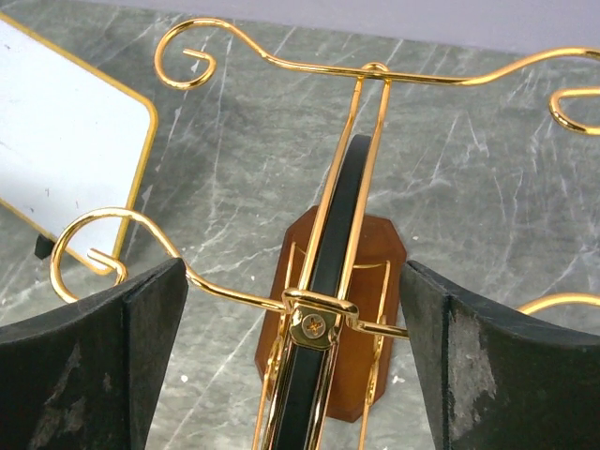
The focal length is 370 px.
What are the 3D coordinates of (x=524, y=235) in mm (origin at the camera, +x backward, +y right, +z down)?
(-407, 242, 15)

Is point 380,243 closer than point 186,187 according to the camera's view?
Yes

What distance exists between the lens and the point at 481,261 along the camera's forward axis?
404 millimetres

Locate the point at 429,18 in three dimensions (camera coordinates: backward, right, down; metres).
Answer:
(-0.455, 0.153, -0.254)

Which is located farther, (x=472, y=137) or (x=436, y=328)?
(x=472, y=137)

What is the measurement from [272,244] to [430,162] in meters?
0.213

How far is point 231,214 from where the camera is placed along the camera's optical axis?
449 millimetres

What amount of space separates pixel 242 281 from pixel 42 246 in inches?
9.34

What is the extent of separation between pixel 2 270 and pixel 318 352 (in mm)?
513

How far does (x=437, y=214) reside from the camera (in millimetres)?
424

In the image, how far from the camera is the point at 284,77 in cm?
49.6

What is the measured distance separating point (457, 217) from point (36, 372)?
16.53 inches

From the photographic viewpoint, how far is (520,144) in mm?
437

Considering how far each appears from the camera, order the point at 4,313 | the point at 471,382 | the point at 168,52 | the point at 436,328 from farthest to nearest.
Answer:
the point at 168,52 > the point at 4,313 > the point at 436,328 > the point at 471,382

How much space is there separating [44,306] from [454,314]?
50.0 cm

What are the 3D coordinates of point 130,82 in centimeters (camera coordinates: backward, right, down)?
(-52.0, -25.1, -19.8)

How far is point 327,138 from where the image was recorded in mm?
465

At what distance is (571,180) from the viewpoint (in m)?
0.419

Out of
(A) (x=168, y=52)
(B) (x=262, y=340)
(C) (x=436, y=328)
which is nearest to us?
(C) (x=436, y=328)

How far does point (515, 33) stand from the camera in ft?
1.456

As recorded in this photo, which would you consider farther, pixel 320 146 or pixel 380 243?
pixel 320 146

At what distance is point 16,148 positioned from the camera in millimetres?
420

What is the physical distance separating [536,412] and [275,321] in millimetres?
347
